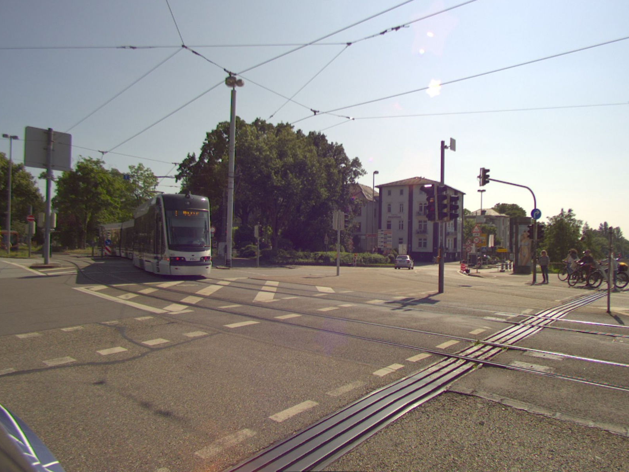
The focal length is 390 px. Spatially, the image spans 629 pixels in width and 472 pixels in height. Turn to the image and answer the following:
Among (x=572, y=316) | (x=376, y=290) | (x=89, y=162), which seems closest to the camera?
(x=572, y=316)

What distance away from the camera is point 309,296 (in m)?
11.8

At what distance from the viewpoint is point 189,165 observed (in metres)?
55.3

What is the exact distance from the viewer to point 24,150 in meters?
23.8

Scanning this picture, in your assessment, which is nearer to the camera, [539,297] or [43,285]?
[539,297]

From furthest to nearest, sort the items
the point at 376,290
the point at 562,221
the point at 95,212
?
the point at 95,212 > the point at 562,221 > the point at 376,290

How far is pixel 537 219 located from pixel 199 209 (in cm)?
1751

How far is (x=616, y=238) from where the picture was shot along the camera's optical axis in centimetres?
864

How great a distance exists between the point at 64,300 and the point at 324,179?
90.5ft

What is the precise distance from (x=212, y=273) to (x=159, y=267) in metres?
2.48

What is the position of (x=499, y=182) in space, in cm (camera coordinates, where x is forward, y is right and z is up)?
(2008, 966, 272)

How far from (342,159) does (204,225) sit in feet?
155

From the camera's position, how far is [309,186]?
117 feet

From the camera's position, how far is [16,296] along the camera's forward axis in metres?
12.1

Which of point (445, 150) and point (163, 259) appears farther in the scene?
point (163, 259)

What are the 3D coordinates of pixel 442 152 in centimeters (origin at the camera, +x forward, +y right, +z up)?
(1247, 414, 261)

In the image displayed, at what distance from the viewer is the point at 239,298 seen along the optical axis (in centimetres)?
1119

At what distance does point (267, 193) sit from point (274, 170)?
2081 millimetres

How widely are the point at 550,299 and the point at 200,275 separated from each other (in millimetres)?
12386

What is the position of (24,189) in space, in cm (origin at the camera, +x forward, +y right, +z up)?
(4779, -3425, 536)

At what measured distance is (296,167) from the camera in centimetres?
3780

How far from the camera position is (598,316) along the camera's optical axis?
26.6 ft
